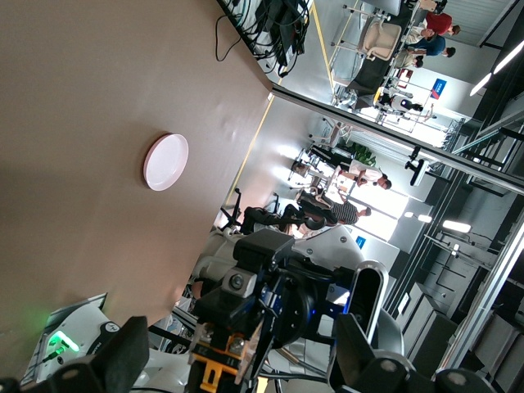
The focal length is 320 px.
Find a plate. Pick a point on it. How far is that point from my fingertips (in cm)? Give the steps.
Where the fingertips would meet: pixel (244, 319), depth: about 16.4 cm
Plate: pixel (166, 159), depth: about 94.3 cm
Forward = object depth - fingertip depth = 94.3 - 16.4 = 77.9 cm
Right of the fingertips: about -28.1 cm
Down from the fingertips: about -18.4 cm
Straight-line distance = sqrt(forward^2 + right^2 + down^2) = sqrt(77.9^2 + (-28.1)^2 + (-18.4)^2) = 84.8 cm
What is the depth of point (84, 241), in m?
0.80
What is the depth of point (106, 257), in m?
0.91
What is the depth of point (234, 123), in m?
1.27
